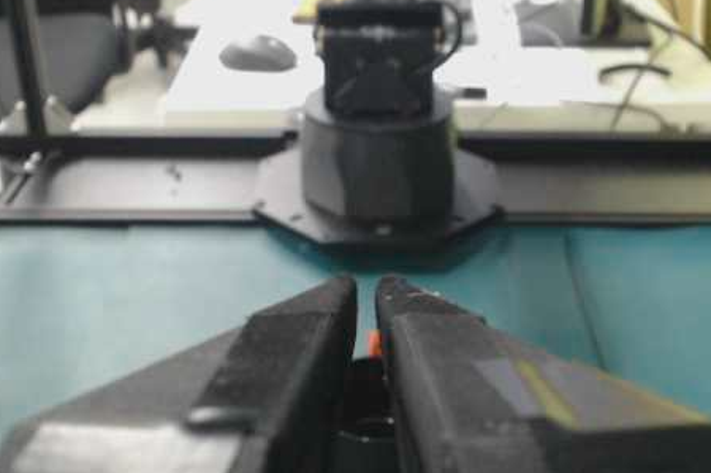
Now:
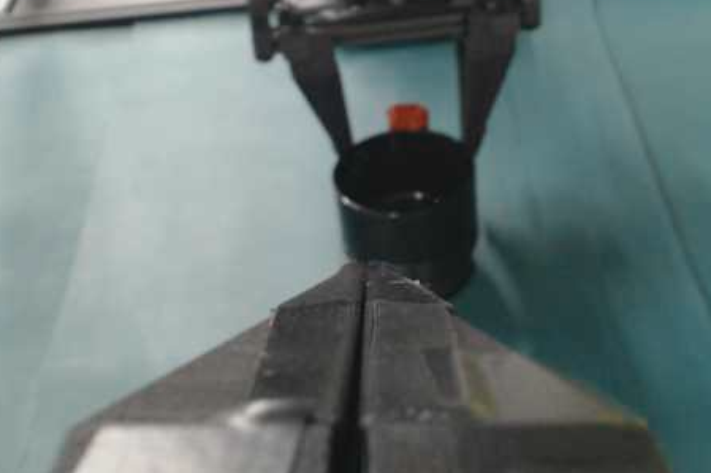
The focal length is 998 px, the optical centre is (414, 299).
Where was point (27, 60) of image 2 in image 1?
[22, 252]
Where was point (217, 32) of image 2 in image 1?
[209, 243]
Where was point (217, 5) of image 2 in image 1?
[212, 217]
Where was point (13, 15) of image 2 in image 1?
[13, 206]
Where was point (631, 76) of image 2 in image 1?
[598, 324]
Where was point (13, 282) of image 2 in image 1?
out of view
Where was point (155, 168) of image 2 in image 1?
[135, 368]
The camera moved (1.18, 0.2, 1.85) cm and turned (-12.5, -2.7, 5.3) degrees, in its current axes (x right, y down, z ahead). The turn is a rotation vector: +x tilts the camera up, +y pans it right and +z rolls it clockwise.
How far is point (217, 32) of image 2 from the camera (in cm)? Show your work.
In image 1: (209, 243)
Lens distortion: small
Corrected for the turn = (209, 243) rotated by (12.5, 2.7, -5.3) degrees = (237, 38)
Shift in x = 237 − 217 = 20 px
Pixels from centre = 237 − 414 = -177 px
Depth = (focal length × move right − pixels from centre × move ahead) ÷ shift = (998 × 1.18 − (-177) × 1.85) ÷ 20 = (1177.64 − (-327.45)) ÷ 20 = 1505.09 ÷ 20 = 75.3 cm
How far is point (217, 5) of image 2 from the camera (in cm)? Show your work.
In image 1: (212, 217)
Lens distortion: small
Corrected for the turn = (212, 217) rotated by (12.5, 2.7, -5.3) degrees = (236, 10)
Shift in x = 236 − 217 = 19 px
Pixels from centre = 236 − 414 = -178 px
Depth = (focal length × move right − pixels from centre × move ahead) ÷ shift = (998 × 1.18 − (-178) × 1.85) ÷ 19 = (1177.64 − (-329.3)) ÷ 19 = 1506.94 ÷ 19 = 79.3 cm
